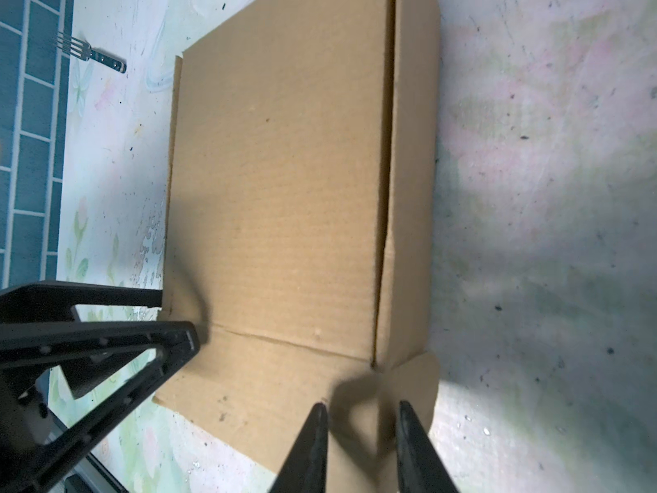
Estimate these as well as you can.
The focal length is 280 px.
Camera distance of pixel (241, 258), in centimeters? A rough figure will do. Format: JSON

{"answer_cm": 13}

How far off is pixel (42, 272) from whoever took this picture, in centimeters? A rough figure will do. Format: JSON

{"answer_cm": 55}

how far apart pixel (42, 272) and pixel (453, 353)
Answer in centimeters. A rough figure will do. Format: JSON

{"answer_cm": 71}

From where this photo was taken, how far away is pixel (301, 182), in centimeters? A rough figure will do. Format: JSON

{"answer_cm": 11}

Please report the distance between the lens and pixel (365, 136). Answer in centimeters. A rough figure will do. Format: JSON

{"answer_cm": 10}

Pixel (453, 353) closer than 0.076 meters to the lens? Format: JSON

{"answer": false}

